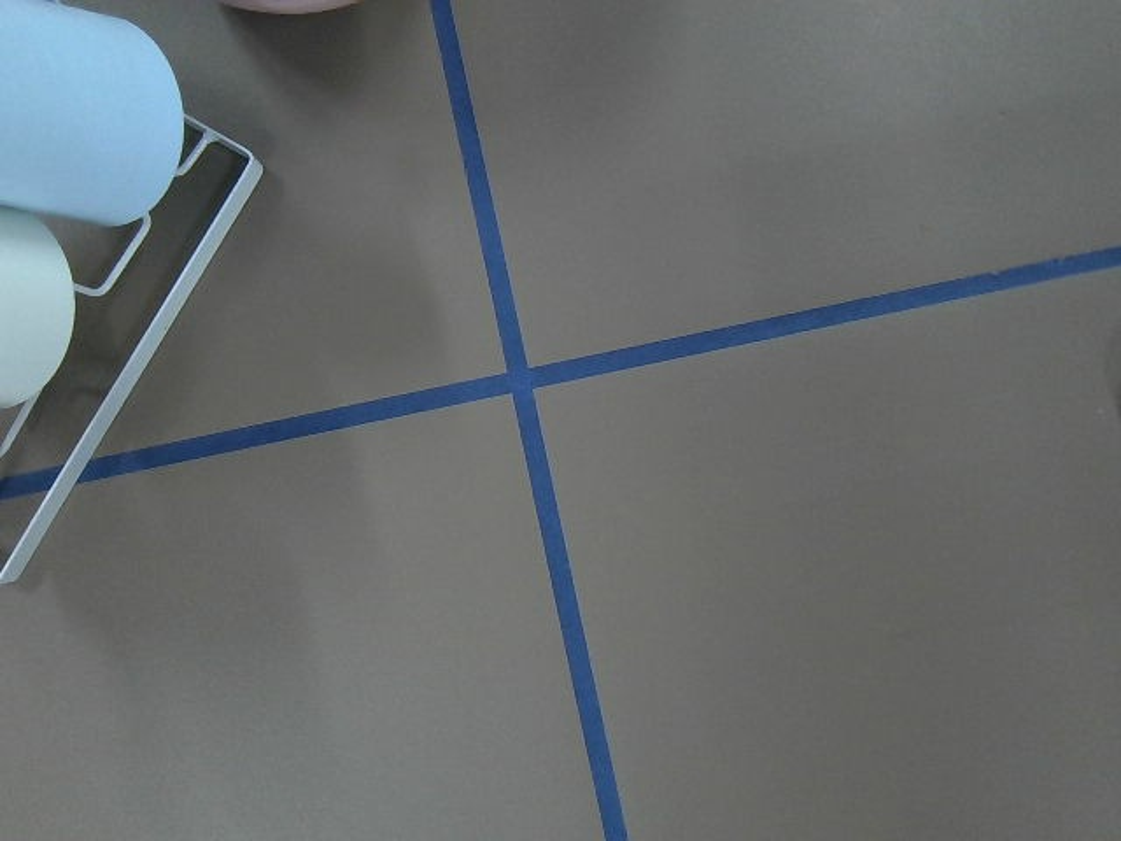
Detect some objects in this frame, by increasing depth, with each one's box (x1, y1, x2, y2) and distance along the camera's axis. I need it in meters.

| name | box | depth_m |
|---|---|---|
| light blue cup | [0, 0, 184, 226] | 0.268 |
| white cup | [0, 207, 75, 408] | 0.277 |

